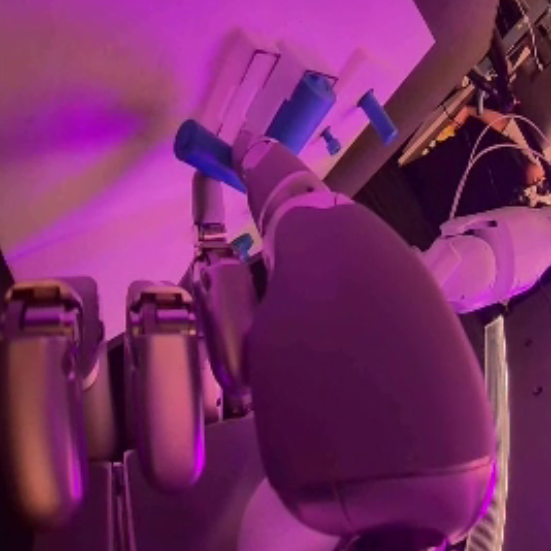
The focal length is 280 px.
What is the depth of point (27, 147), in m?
0.08
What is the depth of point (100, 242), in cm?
15.8
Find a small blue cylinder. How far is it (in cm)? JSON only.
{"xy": [366, 104], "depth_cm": 23.3}
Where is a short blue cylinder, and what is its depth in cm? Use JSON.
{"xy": [302, 114], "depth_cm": 14.6}
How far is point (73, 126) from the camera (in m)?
0.09
